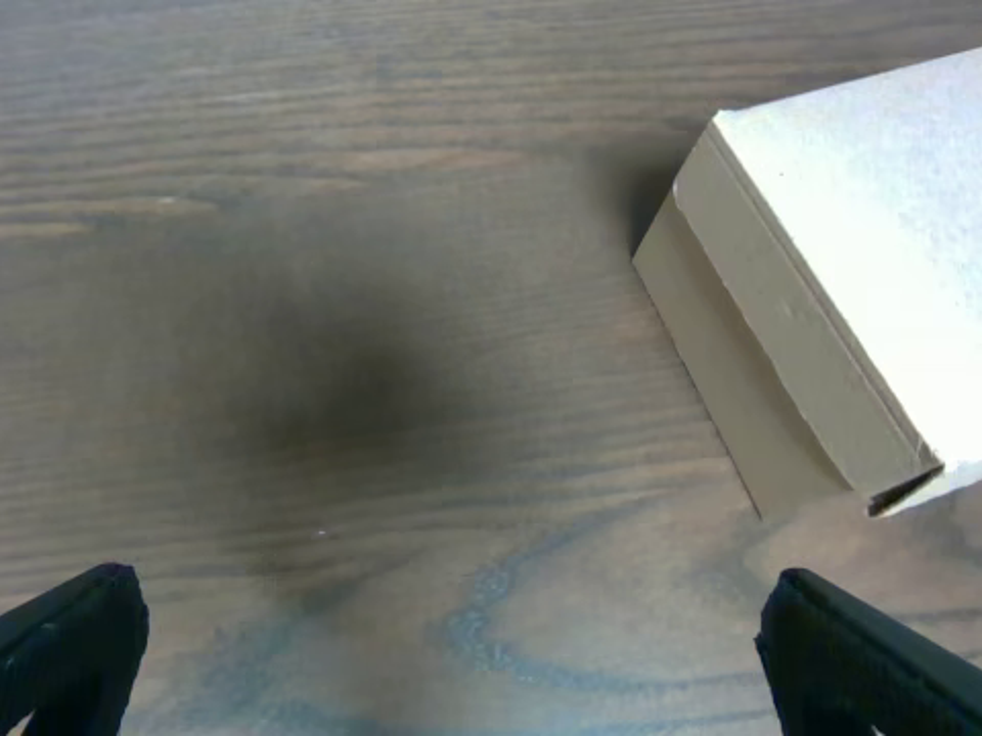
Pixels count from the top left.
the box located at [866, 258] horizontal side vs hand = Right
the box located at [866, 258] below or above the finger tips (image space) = Above
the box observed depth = 8.2 in
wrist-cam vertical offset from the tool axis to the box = Up 0.5 in
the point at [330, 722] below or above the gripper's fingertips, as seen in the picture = Below
